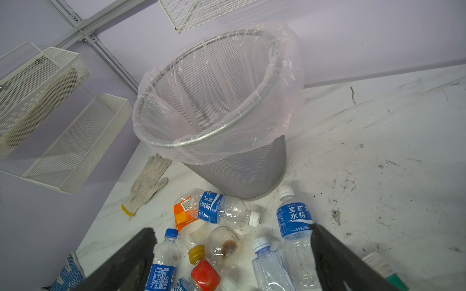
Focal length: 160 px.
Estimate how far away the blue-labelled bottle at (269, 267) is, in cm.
28.8
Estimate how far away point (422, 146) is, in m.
0.342
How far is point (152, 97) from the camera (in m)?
0.318
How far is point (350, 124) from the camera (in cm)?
42.7
